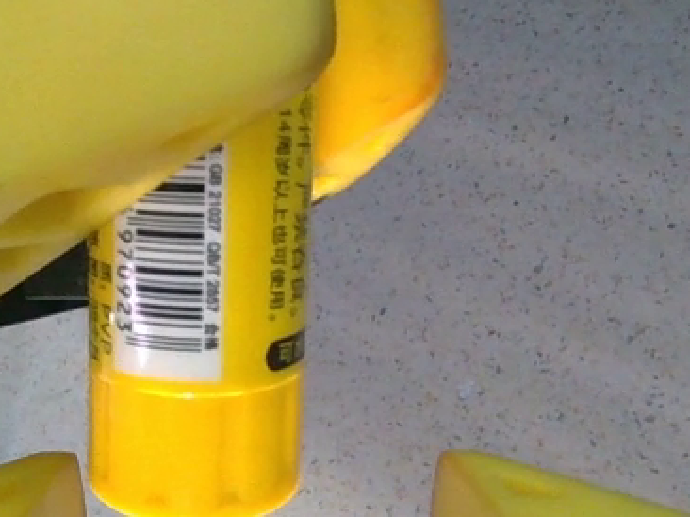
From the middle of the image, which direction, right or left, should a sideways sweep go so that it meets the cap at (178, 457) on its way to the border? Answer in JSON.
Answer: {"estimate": "left"}
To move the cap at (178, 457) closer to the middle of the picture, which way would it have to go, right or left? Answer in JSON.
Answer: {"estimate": "right"}
